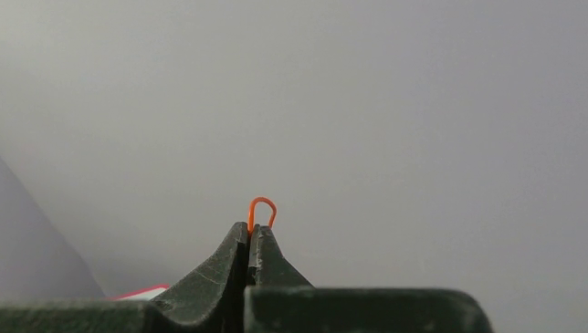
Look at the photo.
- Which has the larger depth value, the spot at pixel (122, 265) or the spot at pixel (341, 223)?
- the spot at pixel (122, 265)
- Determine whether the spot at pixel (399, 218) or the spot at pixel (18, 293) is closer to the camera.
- the spot at pixel (399, 218)
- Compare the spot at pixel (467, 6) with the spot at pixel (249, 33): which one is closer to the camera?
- the spot at pixel (467, 6)
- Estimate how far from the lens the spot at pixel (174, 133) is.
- 20.1 inches
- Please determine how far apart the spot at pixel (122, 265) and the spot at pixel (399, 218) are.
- 25.9 inches
